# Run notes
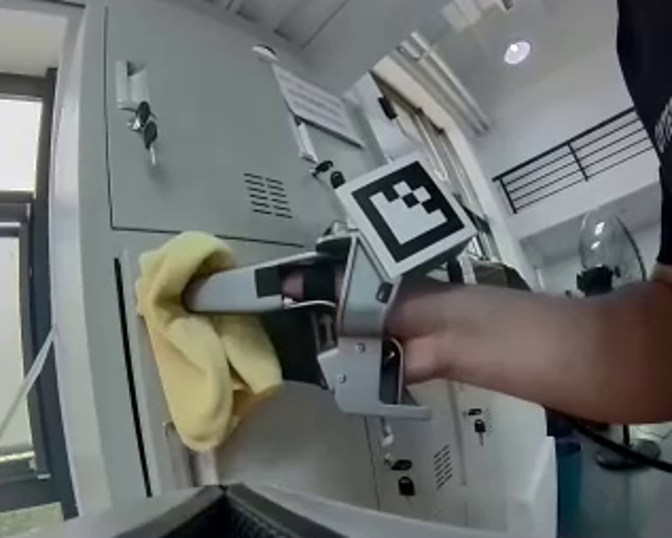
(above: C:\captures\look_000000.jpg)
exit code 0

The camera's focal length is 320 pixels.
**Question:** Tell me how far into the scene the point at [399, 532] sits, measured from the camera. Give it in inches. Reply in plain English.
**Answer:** Roughly 2.5 inches from the viewpoint.

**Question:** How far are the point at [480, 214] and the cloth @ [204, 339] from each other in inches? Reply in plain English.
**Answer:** Somewhere around 233.0 inches.

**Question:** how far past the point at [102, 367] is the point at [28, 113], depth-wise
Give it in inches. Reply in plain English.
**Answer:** The point at [28, 113] is farther by 26.2 inches.

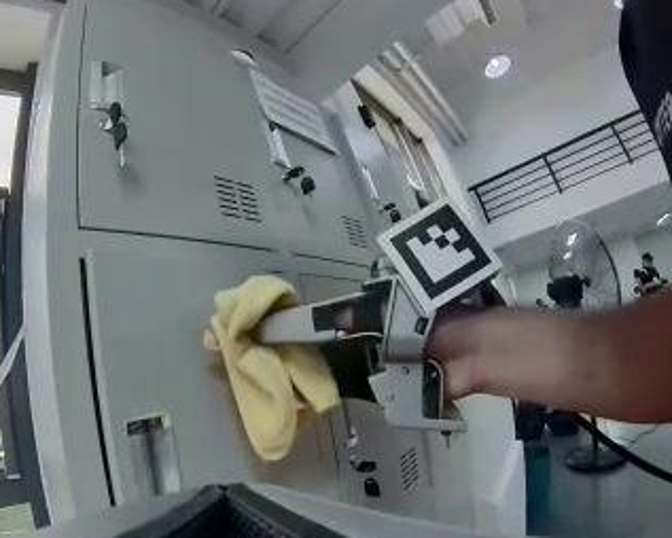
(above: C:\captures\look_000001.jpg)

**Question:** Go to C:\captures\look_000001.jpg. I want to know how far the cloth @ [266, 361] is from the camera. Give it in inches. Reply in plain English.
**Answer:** Around 10.2 inches.

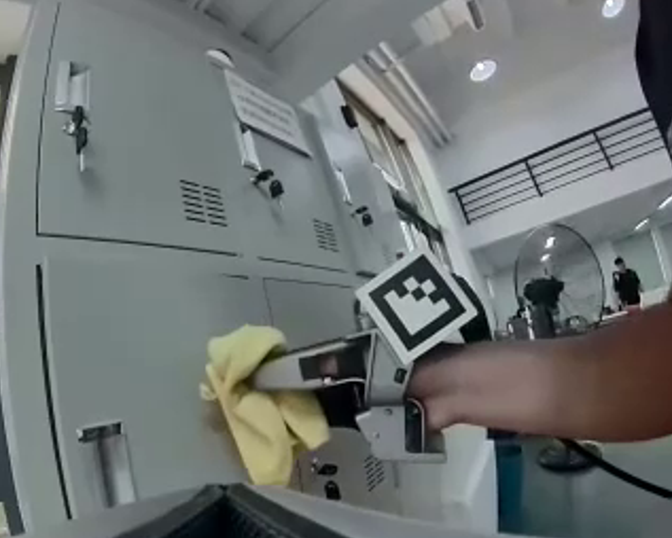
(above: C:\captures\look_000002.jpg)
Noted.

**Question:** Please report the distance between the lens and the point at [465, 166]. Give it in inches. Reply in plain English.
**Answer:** I'd estimate 262.4 inches.

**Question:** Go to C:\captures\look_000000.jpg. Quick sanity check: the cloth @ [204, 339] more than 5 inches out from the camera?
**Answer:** Yep

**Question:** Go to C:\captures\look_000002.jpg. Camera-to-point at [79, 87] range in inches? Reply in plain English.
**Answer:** The point at [79, 87] sits about 11.7 inches away.

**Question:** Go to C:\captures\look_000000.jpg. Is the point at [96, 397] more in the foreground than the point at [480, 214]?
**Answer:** Yep

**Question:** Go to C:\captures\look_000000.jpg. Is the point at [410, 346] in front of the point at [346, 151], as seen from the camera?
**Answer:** Yep

